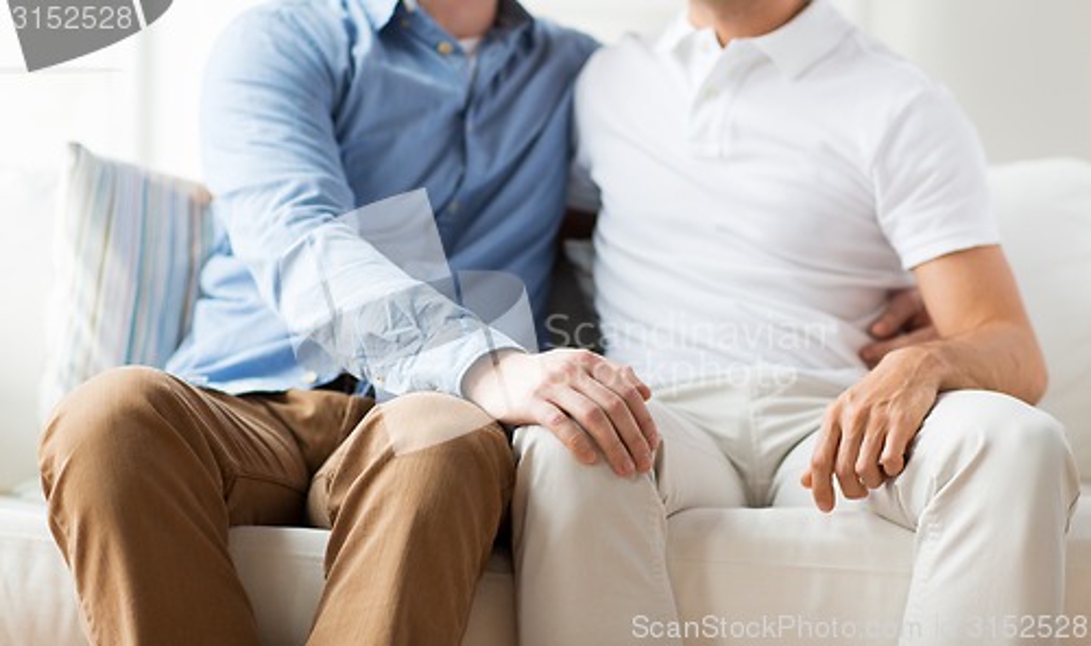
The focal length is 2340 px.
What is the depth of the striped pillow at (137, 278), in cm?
256.7
